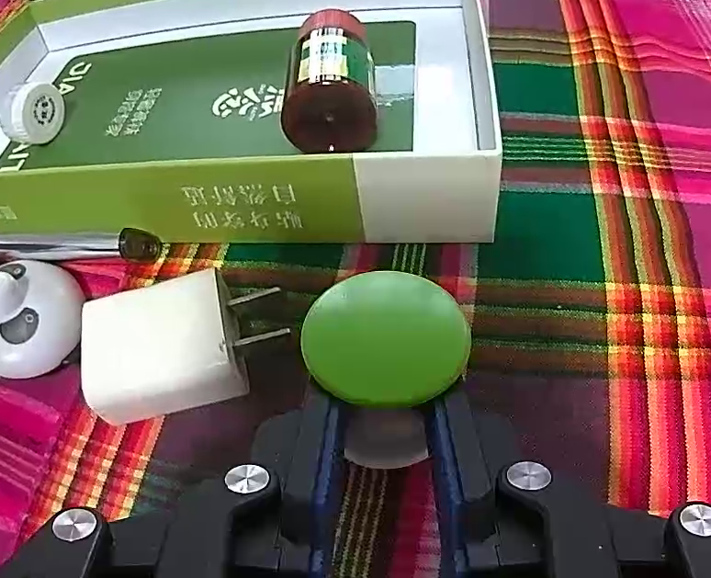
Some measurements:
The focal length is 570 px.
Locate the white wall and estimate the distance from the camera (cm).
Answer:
There isn't a white wall in this view.
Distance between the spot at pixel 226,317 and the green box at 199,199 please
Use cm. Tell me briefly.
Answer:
I get 3.8 centimeters.
